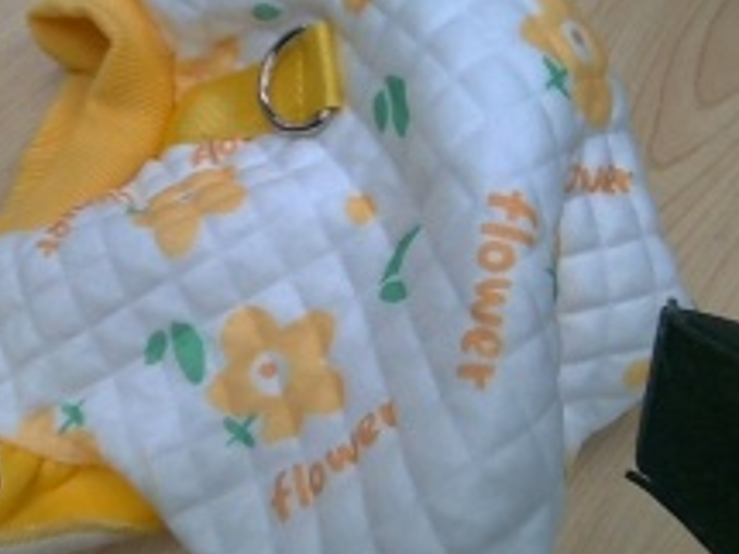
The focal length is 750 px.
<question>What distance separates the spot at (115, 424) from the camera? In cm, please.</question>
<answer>About 15 centimeters</answer>
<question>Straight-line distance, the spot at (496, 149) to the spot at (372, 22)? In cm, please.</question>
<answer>About 4 centimeters</answer>
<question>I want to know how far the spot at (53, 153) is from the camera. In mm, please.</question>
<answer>About 197 millimeters</answer>
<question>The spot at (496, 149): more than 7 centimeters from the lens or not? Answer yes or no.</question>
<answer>Yes</answer>
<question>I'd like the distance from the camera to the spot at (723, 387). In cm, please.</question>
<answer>About 9 centimeters</answer>
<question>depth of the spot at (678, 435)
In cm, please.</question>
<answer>About 10 centimeters</answer>
